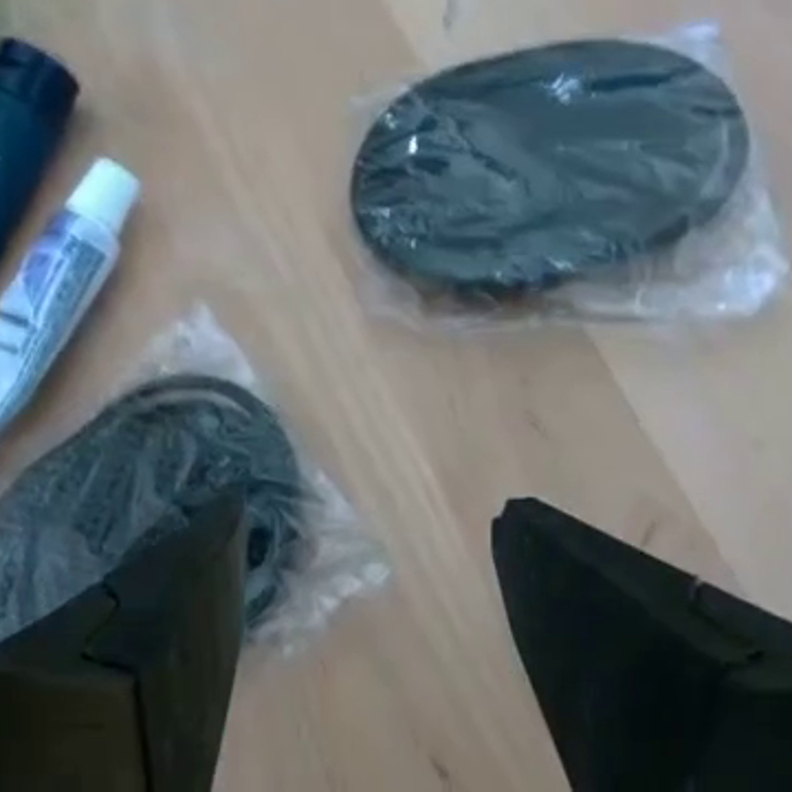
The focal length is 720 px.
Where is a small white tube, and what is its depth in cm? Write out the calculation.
Location: (69, 262)
Edge pixels: (0, 298), (66, 341)
Span in the image = √((66 − 0)² + (341 − 298)²) = 79 px
Actual span ≈ 2.3 cm
Distance from the camera = focal length × actual span / span in the image = 720 × 2.3 / 79 = 21.0 cm
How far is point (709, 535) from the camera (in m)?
0.150
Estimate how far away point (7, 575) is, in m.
0.185
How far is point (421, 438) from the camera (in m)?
0.175
